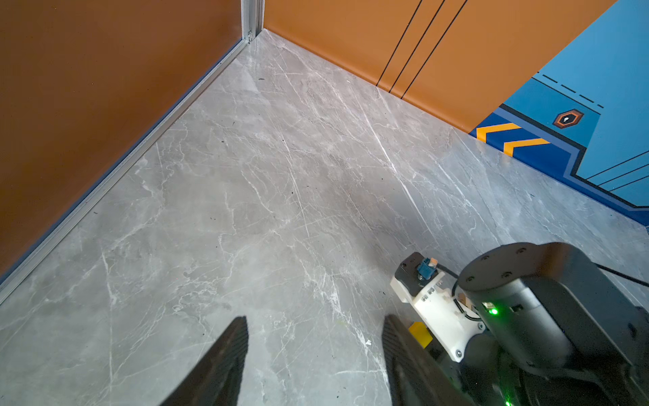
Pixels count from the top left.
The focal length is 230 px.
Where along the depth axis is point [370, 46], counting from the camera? 53.2 cm
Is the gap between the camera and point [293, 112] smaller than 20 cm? no
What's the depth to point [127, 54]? 29.5 cm
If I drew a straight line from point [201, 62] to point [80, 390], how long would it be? 46.2 cm
